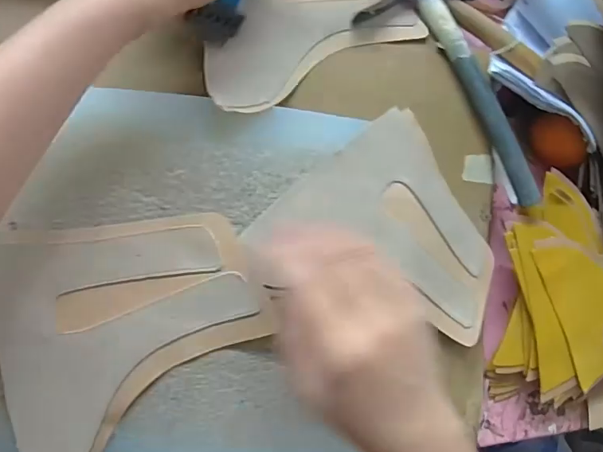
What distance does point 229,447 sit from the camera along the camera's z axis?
0.996ft

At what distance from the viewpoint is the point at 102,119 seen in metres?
0.291

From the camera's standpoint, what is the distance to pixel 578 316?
38.9 centimetres

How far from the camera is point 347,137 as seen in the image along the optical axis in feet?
1.093

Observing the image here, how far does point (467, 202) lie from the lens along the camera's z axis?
1.292 ft

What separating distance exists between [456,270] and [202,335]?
19.8cm

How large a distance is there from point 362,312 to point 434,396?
0.066 meters

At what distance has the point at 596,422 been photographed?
439 mm

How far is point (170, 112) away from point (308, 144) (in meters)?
0.094

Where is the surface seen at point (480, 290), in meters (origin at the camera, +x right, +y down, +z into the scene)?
(0.145, 0.050, 0.376)

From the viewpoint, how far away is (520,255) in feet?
1.282

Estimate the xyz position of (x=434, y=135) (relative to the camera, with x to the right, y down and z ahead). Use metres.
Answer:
(0.109, -0.074, 0.387)

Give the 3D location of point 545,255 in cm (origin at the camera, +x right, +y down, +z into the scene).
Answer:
(21.2, 2.3, 38.8)

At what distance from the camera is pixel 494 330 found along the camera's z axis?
43.1cm

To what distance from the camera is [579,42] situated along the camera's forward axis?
39.5cm
